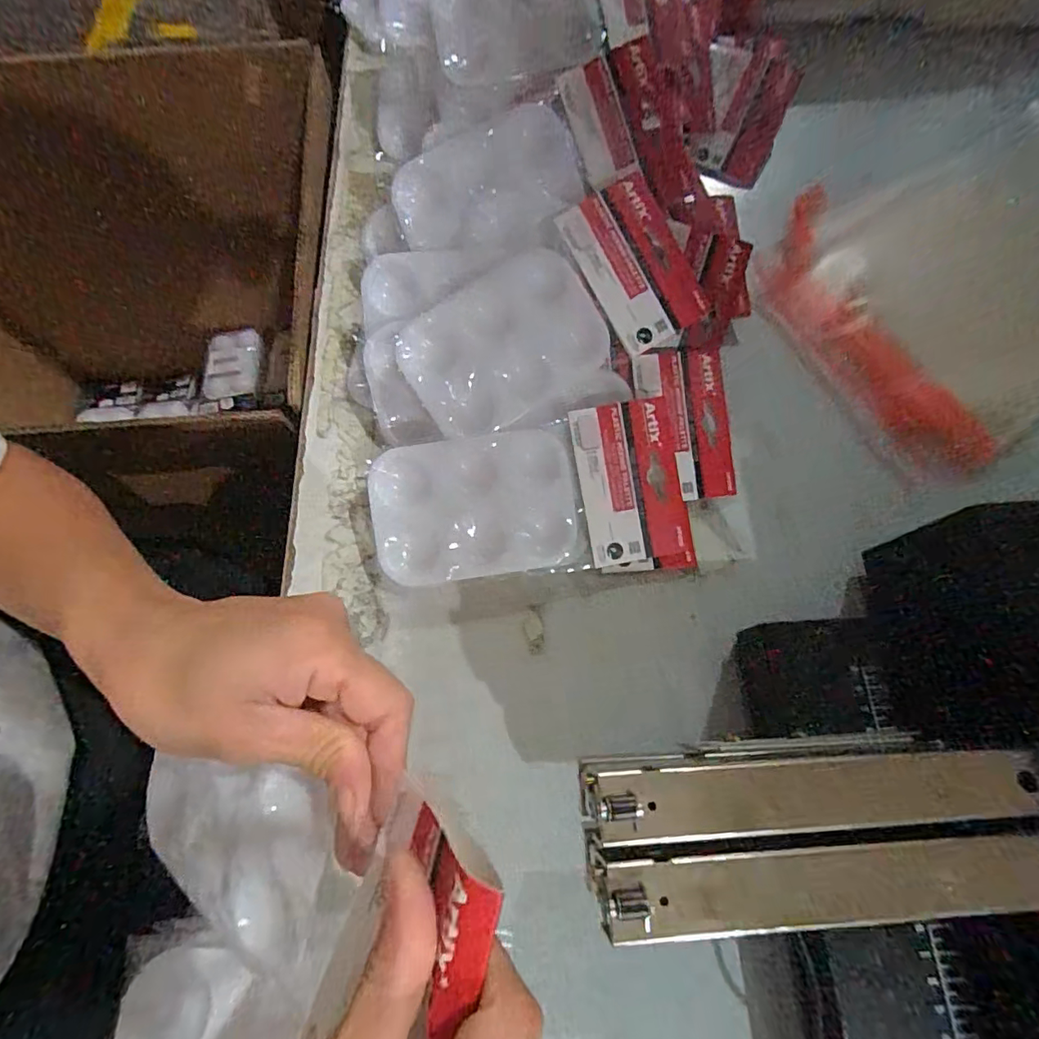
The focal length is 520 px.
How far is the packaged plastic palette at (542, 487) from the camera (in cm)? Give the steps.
Opposite edges: (369, 516), (679, 481)
True span ≈ 19.7 cm
Span in the image = √((679 − 369)² + (516 − 481)²) = 312 px
Distance from the camera = focal length × true span / span in the image = 520 × 19.7 / 312 = 32.8 cm
